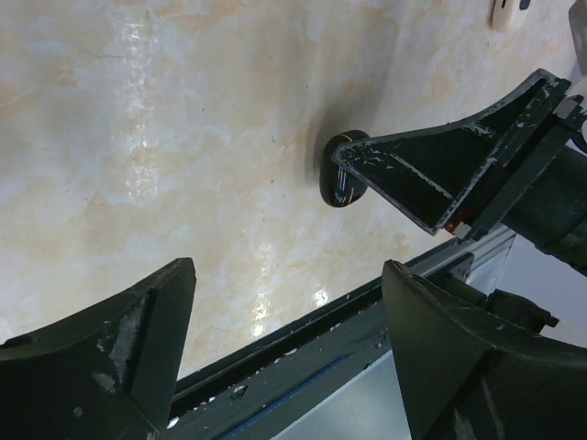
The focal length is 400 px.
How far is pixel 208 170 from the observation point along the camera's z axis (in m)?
0.233

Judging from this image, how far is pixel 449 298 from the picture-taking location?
103 millimetres

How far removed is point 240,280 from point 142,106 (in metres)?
0.147

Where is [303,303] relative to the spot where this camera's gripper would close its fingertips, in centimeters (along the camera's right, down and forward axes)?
(1.2, 5.8, 21.7)

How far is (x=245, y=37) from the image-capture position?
0.212 metres

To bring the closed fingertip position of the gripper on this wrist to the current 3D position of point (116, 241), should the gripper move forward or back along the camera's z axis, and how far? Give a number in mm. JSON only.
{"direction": "forward", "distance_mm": 62}

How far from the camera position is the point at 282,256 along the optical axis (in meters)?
0.316

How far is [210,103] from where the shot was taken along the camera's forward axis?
0.215 m

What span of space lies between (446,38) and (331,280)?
0.782 feet

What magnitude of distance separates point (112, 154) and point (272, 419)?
1.093 ft

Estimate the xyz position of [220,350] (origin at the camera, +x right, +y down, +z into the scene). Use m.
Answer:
(-0.058, 0.104, 0.312)

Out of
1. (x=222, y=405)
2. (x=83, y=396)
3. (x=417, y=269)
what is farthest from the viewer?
(x=417, y=269)

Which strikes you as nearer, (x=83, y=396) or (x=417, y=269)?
(x=83, y=396)

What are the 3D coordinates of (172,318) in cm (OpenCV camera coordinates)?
(-3.7, 3.0, 12.1)

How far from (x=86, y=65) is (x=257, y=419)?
348 millimetres

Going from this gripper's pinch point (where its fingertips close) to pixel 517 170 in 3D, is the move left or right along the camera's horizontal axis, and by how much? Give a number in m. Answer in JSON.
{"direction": "right", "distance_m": 0.121}

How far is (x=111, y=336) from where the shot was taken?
3.18 inches

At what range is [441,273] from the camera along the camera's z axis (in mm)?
565

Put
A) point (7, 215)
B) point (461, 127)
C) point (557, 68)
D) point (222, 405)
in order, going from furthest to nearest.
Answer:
point (557, 68) > point (222, 405) > point (461, 127) > point (7, 215)

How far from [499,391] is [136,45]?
0.613 ft

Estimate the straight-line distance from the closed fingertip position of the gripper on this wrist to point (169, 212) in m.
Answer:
0.106

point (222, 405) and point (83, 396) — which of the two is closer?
point (83, 396)

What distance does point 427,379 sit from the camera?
0.099m

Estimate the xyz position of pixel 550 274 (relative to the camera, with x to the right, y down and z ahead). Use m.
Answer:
(0.492, 0.105, 0.762)

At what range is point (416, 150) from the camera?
239 mm

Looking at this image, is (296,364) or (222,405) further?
(296,364)

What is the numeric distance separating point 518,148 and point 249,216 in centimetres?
16.4
